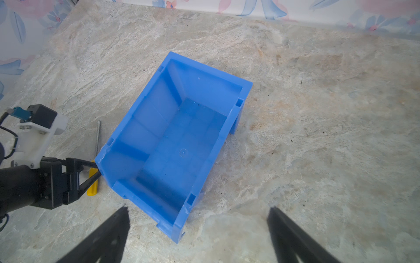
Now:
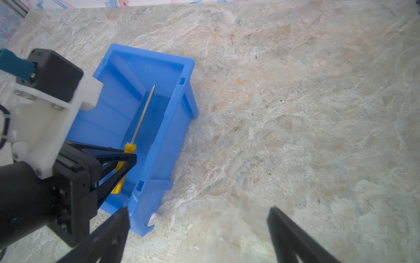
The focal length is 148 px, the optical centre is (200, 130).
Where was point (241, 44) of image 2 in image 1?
[286, 67]
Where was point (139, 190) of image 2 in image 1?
[190, 203]
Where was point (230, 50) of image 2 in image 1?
[275, 70]
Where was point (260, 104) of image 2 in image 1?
[301, 132]
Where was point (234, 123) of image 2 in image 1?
[271, 146]
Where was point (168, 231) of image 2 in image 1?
[195, 240]
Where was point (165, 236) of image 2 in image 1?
[191, 244]
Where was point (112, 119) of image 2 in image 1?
[156, 121]
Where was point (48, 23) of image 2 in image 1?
[97, 14]
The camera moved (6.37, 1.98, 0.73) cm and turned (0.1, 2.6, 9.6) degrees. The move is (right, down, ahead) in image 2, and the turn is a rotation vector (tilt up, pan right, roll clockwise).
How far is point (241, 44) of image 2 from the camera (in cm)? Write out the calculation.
In image 1: (286, 67)
Lens distortion: small, but non-square pixels can throw off triangulation
Estimated depth ~ 34.1 cm
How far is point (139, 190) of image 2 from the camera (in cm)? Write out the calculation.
In image 1: (190, 203)
Lens distortion: small
With the camera's turn undone = (190, 203) rotated by (-0.1, -2.6, -9.6) degrees = (196, 205)
Shift in x = 196 - 139 = 57 px
Pixels from centre = 196 - 200 = -4 px
Depth = (focal length * move right - pixels from centre * move ahead) / shift = (148 * 6.37 - (-4) * 0.73) / 57 = (942.76 - (-2.92)) / 57 = 945.68 / 57 = 16.6 cm
